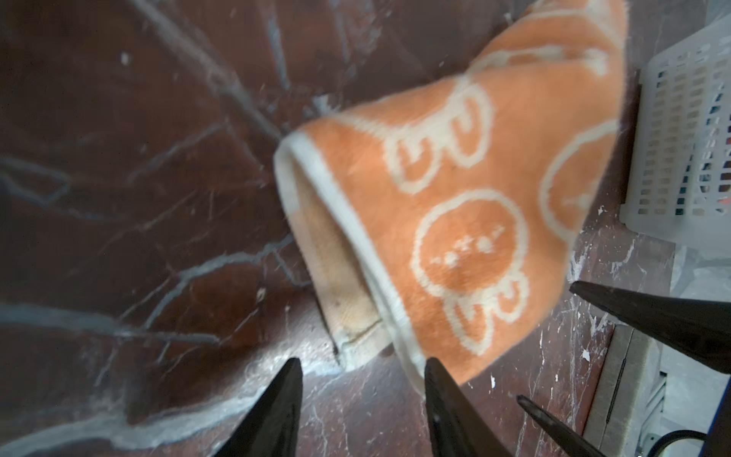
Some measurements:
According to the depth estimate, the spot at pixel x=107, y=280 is 0.08 m from the camera.
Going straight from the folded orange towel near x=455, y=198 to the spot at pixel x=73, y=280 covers 0.13 m.
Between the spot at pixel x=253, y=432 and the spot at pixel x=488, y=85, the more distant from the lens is the spot at pixel x=488, y=85.
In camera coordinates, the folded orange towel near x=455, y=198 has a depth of 0.10 m.
